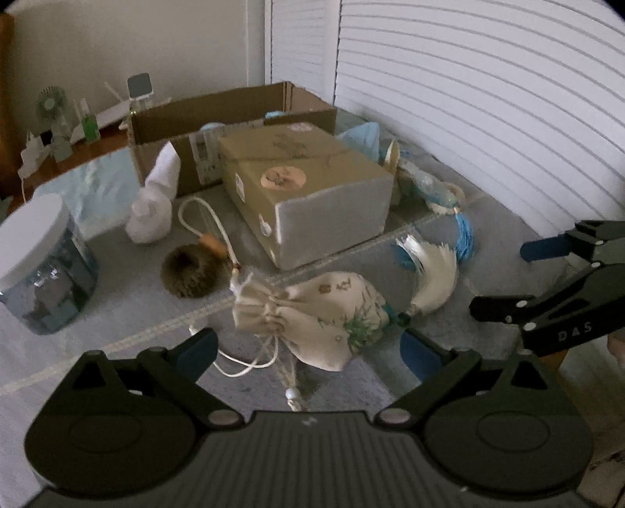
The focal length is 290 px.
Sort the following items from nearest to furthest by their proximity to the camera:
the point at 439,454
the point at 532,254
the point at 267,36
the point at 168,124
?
the point at 439,454 → the point at 532,254 → the point at 168,124 → the point at 267,36

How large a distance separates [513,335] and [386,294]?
0.10m

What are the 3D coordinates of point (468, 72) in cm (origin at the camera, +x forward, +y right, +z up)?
(26.9, 20.1, 24.0)

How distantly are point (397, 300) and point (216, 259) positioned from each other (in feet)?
0.44

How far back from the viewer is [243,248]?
22.5cm

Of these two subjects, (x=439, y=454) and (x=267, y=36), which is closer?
(x=439, y=454)

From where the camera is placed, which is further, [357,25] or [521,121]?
[357,25]

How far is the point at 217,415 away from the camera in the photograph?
0.197 feet

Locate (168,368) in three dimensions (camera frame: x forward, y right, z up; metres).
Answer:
(0.080, -0.044, -0.033)

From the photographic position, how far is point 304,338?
0.14 meters

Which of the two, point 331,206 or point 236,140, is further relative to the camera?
point 236,140

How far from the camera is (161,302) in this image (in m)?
0.19

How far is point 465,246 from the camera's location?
8.29 inches

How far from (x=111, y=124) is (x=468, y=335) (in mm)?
934

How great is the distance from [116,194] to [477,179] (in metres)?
0.45

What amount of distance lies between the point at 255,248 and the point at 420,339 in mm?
148

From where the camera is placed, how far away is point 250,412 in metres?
0.14

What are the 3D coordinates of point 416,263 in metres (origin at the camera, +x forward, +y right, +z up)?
(0.213, 0.082, -0.001)

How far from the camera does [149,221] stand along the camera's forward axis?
0.21 metres

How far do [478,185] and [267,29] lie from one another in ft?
2.75

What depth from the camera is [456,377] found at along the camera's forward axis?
2.89 inches

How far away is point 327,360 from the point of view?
0.437ft

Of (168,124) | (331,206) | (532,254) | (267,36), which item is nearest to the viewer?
(331,206)
